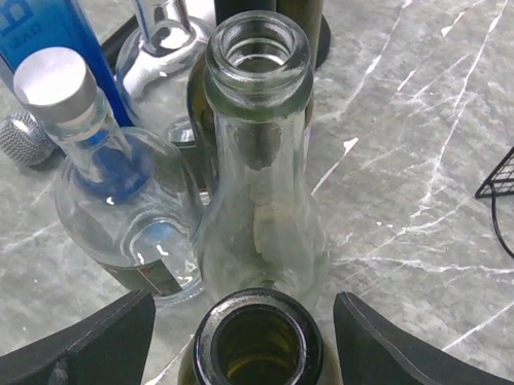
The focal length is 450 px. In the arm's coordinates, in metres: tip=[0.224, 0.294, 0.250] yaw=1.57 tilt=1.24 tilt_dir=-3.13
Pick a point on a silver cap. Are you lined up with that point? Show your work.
Silver cap: pixel (54, 79)
Where the gripper would land if it went straight down: (260, 373)
Offset right in the picture ~ -0.083 m
Offset up in the picture ~ 0.100 m
Picture right, in the arm's axes = (cos(yaw), sin(yaw)) = (cos(1.57), sin(1.57)) = (0.001, 1.000)
Picture up, in the arm's axes = (-sin(yaw), cos(yaw)) = (-1.000, 0.001)
Move = offset right * picture right + offset up * picture up = -0.083 * (0.001, 1.000) + 0.100 * (-1.000, 0.001) = (-0.100, -0.083) m
New position = tip + move = (0.224, 0.294) + (-0.100, -0.083) = (0.124, 0.211) m
Length of the move = sqrt((-0.100)**2 + (-0.083)**2) = 0.130 m
Lined up (within 0.02 m)? 0.130 >= 0.02, so no
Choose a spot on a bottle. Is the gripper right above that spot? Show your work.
Bottle: pixel (129, 210)
Where the gripper would land if it went straight down: (260, 373)
Offset right in the picture ~ -0.075 m
Offset up in the picture ~ 0.080 m
Picture right, in the arm's axes = (cos(yaw), sin(yaw)) = (cos(1.57), sin(1.57)) = (0.001, 1.000)
Picture up, in the arm's axes = (-sin(yaw), cos(yaw)) = (-1.000, 0.001)
Move = offset right * picture right + offset up * picture up = -0.075 * (0.001, 1.000) + 0.080 * (-1.000, 0.001) = (-0.080, -0.075) m
New position = tip + move = (0.224, 0.294) + (-0.080, -0.075) = (0.144, 0.219) m
Length of the move = sqrt((-0.080)**2 + (-0.075)**2) = 0.110 m
Lined up (within 0.02 m)? 0.110 >= 0.02, so no
